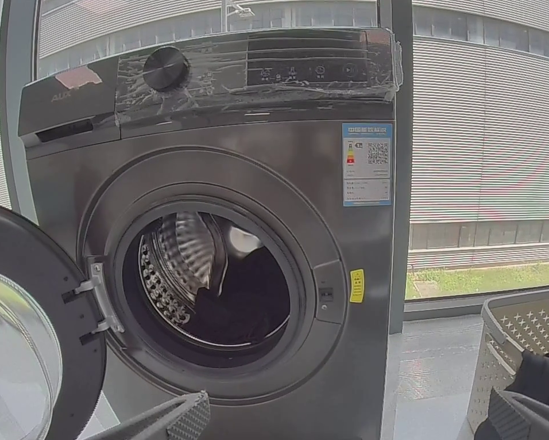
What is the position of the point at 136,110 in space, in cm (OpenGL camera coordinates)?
(-19.0, 14.8, -39.2)

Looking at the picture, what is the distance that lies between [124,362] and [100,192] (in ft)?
1.030

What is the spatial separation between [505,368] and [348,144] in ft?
1.623

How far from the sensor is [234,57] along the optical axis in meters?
0.366

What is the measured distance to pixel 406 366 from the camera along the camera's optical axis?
32.30 inches

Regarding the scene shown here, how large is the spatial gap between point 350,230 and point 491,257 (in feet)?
3.251

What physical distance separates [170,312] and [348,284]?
1.259ft

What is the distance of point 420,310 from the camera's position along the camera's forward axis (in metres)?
1.041

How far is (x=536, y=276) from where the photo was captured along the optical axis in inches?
39.39

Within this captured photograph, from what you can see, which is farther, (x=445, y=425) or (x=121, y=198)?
(x=445, y=425)

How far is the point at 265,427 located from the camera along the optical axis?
517 millimetres

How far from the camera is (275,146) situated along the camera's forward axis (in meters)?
0.387

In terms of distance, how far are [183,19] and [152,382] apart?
1109 mm

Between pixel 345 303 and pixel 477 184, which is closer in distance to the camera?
pixel 345 303

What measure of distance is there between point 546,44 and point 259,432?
5.134 feet

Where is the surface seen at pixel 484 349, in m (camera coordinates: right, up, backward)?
(0.437, -0.275, -0.495)

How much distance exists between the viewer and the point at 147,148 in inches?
16.16

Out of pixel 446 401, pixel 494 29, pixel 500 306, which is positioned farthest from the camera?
pixel 494 29

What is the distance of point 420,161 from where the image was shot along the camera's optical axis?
36.94 inches

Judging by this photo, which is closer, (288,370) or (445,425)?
(288,370)

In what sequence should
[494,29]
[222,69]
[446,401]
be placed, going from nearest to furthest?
[222,69] < [446,401] < [494,29]

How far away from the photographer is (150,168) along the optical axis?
1.381ft

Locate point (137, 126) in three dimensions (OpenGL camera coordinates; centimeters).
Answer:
(-19.1, 12.8, -40.1)
